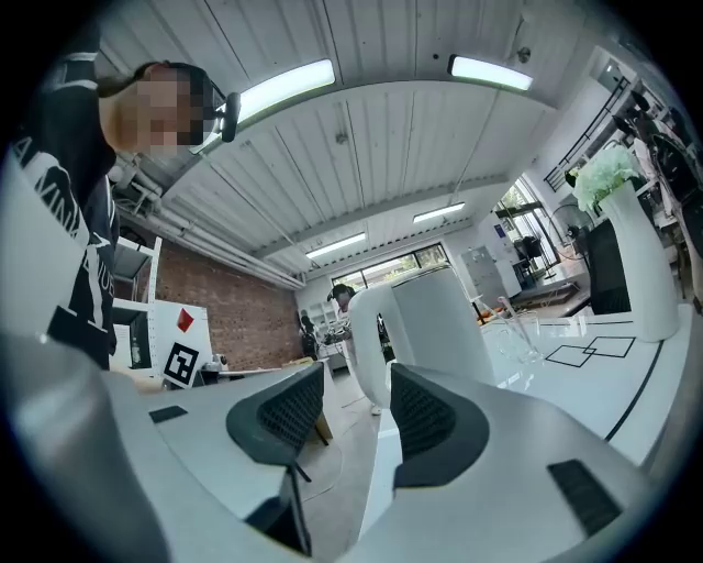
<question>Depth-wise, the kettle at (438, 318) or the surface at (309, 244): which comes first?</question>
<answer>kettle at (438, 318)</answer>
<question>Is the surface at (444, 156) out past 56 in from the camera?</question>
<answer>yes</answer>
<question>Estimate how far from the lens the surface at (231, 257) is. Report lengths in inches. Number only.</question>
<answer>88.5</answer>
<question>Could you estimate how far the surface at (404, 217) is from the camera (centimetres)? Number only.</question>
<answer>345.8</answer>
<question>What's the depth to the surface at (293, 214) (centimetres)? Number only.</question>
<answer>247.0</answer>
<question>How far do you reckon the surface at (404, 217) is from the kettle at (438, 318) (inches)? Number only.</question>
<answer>147.6</answer>
